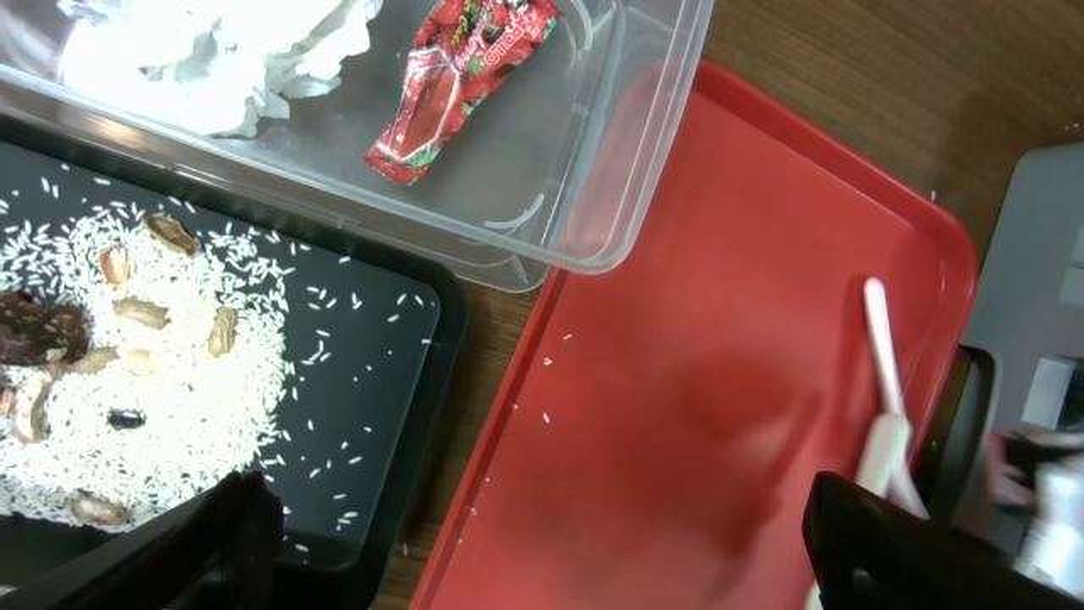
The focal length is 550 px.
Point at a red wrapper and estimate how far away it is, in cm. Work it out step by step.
Location: (480, 34)
Opposite edges: (415, 42), (480, 100)
Size in pixels = sqrt((480 - 415)**2 + (100 - 42)**2) = 87 px
Real size ~ 4.3 cm
Distance from the camera = focal length * real size / size in pixels = 550 * 4.3 / 87 = 27.2 cm
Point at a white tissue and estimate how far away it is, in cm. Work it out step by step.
Location: (197, 65)
Opposite edges: (61, 68), (339, 68)
Size in pixels = 339 - 61 = 278 px
Real size ~ 12.7 cm
Distance from the camera = focal length * real size / size in pixels = 550 * 12.7 / 278 = 25.1 cm
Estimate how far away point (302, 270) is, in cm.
28.4
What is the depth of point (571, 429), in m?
0.328
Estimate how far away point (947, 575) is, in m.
0.063
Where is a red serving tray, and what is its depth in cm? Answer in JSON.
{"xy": [686, 397], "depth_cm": 34.8}
